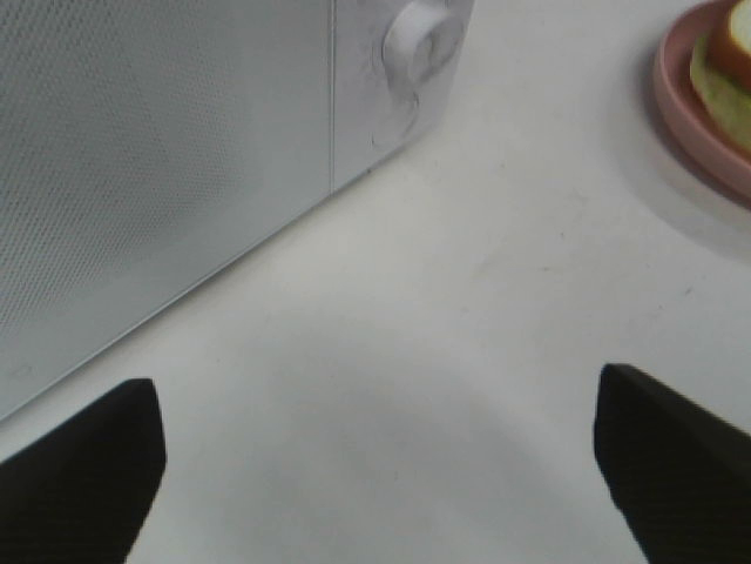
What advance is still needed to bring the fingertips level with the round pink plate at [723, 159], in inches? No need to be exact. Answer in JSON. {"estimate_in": 9}
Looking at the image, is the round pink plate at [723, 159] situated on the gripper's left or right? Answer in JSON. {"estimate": "right"}
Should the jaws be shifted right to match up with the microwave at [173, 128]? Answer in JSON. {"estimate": false}
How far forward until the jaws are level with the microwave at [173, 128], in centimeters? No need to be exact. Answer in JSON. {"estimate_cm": 11}
